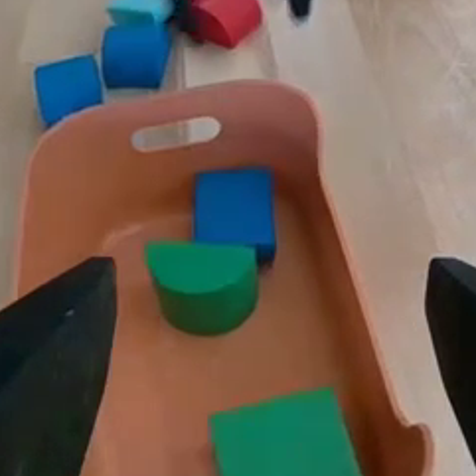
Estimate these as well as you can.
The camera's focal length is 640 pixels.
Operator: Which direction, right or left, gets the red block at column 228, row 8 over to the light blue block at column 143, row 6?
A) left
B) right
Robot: A) left
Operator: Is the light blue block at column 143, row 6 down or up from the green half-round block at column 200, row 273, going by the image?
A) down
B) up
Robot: B) up
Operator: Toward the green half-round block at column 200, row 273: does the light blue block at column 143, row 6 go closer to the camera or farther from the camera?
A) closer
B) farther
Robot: A) closer
